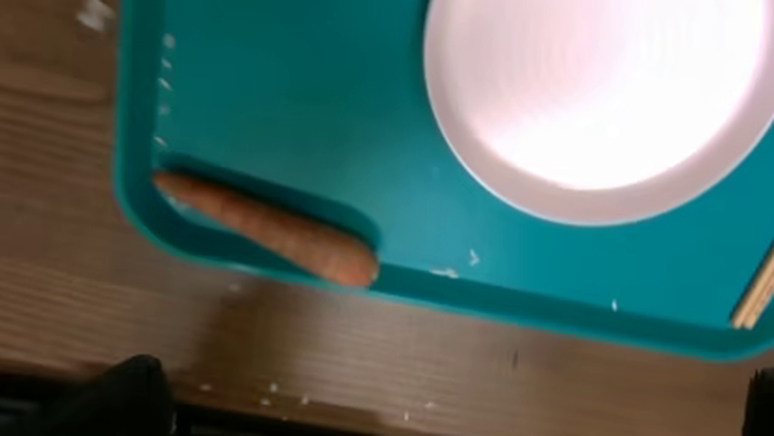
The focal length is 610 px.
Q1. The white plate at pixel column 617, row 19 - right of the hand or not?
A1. yes

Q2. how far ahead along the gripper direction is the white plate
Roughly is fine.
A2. ~24 centimetres

